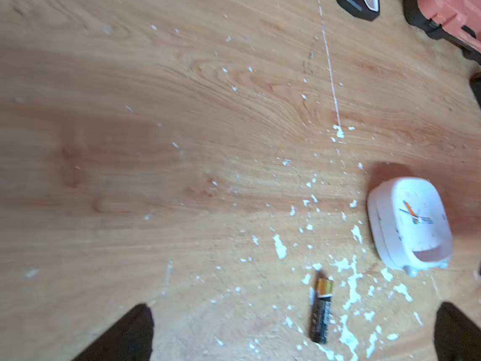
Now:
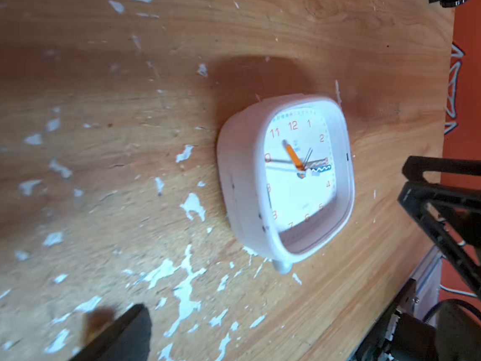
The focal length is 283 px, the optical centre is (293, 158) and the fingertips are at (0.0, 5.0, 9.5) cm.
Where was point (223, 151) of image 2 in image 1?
[371, 203]
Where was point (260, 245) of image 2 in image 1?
[397, 253]
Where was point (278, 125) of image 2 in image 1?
[400, 191]
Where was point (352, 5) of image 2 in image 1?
[432, 137]
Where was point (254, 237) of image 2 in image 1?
[393, 248]
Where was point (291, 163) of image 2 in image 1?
[409, 213]
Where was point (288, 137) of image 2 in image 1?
[405, 199]
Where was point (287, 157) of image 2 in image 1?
[406, 209]
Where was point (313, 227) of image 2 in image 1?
[426, 256]
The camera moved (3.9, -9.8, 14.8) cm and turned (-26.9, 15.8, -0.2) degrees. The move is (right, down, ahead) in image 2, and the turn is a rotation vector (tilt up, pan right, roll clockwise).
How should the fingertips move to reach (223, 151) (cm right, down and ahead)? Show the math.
In image 1: (371, 203)
Lens distortion: small
Corrected for the turn = (371, 203) rotated by (26.9, -15.8, 0.2) degrees = (291, 67)
Parallax in y = 67 − 151 = -84 px
Pixels from centre = 67 − 158 = -91 px
Depth = (focal length × move down − pixels from centre × move ahead) ÷ parallax = (283 × (-9.8) − (-91) × 14.8) ÷ (-84) = (-2773.4 − (-1346.8)) ÷ (-84) = -1426.6 ÷ (-84) = 17.0 cm
Right of the camera = (x − centre x) × depth ÷ focal length = (223 − 293) × 17.0 ÷ 283 = -4.2 cm
Down from the camera = (y − centre y) × depth ÷ focal length = (151 − 158) × 17.0 ÷ 283 = -0.4 cm
Offset = (right, down, depth) − fingertips = (-4.2, -0.4, 17.0) − (0.0, 5.0, 9.5) = (-4.2, -5.4, 7.5) cm
If I closed now, would that point be between the fingertips? no
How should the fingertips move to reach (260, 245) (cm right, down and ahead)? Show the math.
In image 1: (397, 253)
Lens distortion: small
Corrected for the turn = (397, 253) rotated by (26.9, -15.8, 0.2) degrees = (311, 114)
Parallax in y = 114 − 245 = -131 px
Pixels from centre = 114 − 158 = -44 px
Depth = (focal length × move down − pixels from centre × move ahead) ÷ parallax = (283 × (-9.8) − (-44) × 14.8) ÷ (-131) = (-2773.4 − (-651.2)) ÷ (-131) = -2122.2 ÷ (-131) = 16.2 cm
Right of the camera ≈ -1.9 cm
Down from the camera ≈ 4.7 cm
Offset = (right, down, depth) − fingertips = (-1.9, 4.7, 16.2) − (0.0, 5.0, 9.5) = (-1.9, -0.3, 6.7) cm
If I closed now, would that point be between the fingertips? no
